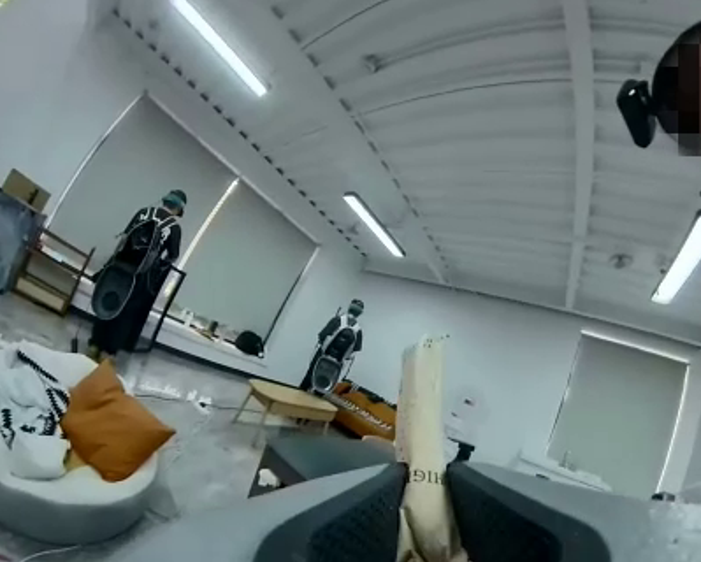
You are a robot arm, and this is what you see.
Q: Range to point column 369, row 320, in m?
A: approx. 4.874 meters
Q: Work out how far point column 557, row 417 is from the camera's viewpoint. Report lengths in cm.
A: approx. 230.0 centimeters
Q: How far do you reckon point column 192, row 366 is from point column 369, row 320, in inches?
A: approx. 116.1 inches
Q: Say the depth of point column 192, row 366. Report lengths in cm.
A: approx. 350.5 centimeters
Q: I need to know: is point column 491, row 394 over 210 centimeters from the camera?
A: yep
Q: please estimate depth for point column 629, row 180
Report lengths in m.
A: approx. 1.229 meters
